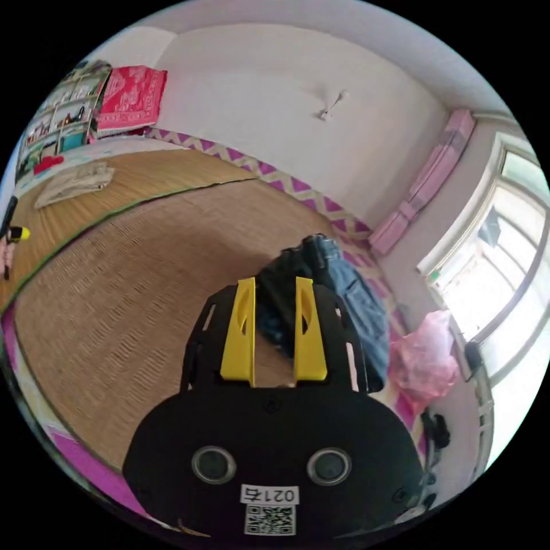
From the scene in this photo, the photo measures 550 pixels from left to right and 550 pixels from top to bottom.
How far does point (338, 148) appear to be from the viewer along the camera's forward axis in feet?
3.969

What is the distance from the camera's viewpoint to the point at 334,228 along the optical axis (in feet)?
4.950

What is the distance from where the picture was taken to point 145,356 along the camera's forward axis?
0.242 m

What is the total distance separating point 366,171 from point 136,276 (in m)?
1.909

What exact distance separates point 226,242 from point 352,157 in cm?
153.6

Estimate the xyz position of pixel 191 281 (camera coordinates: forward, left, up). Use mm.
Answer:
(421, 243, -3)

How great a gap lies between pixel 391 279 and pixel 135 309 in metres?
1.689

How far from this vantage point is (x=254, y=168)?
1.471 meters

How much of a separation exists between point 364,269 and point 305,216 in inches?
25.58

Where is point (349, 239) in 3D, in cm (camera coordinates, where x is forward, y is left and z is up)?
(150.4, -71.4, 39.9)

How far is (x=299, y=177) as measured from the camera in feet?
4.759

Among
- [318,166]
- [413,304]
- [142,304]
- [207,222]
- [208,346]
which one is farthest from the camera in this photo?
[318,166]

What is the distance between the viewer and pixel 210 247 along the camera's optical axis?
554 millimetres

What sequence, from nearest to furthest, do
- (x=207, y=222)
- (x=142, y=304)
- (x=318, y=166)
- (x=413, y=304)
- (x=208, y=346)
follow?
(x=208, y=346) < (x=142, y=304) < (x=207, y=222) < (x=413, y=304) < (x=318, y=166)

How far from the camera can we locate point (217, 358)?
64 millimetres

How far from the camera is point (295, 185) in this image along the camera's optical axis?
1.497 m

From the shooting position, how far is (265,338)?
40.6 centimetres

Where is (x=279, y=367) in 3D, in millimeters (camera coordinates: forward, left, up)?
(374, -3, -219)

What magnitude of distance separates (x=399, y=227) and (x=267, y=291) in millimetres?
1575

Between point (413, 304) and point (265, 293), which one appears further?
point (413, 304)

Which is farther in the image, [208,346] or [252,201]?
[252,201]

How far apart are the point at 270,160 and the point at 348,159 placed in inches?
31.08

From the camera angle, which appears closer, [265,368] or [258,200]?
[265,368]
